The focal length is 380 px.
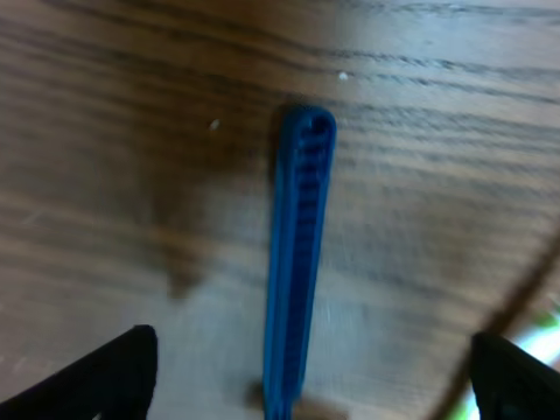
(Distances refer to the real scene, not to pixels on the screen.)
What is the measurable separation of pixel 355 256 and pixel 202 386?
66 mm

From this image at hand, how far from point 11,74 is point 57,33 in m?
0.01

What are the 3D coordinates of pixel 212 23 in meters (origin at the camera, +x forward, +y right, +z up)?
(0.082, -0.014, 0.040)

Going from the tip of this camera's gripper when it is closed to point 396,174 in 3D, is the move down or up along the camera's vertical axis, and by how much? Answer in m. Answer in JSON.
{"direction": "up", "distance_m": 0.043}

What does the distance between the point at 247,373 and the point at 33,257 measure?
0.227 ft

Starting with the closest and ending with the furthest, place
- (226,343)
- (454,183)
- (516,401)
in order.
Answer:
(516,401), (454,183), (226,343)

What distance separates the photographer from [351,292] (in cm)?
10.6

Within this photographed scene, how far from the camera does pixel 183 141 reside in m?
0.09

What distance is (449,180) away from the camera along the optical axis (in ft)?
0.30

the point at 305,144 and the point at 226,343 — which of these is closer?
the point at 305,144

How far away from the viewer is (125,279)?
0.356ft

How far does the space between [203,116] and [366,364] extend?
0.287 feet

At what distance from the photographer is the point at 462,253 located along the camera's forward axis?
0.10 metres

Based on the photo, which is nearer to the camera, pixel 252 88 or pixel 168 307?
pixel 252 88

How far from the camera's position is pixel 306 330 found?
4.40 inches

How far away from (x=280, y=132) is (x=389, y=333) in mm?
68

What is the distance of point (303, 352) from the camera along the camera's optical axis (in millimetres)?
115

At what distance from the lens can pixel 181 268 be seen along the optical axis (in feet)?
0.35

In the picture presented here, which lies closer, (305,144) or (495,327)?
(305,144)

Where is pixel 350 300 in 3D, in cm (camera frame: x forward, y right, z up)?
(10.8, 2.0, -2.6)

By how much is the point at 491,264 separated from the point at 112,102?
0.347 feet

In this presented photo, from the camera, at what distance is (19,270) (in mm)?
109

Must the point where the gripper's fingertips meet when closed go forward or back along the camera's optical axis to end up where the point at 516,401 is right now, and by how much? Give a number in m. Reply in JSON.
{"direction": "back", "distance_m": 0.024}

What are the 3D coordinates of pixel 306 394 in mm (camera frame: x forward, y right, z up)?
(123, 9, -60)

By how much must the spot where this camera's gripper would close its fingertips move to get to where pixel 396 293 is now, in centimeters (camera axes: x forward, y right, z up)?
(1.1, 2.5, 1.0)

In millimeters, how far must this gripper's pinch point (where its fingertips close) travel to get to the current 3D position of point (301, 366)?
27

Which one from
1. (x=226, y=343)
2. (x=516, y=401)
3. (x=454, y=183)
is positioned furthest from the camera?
(x=226, y=343)
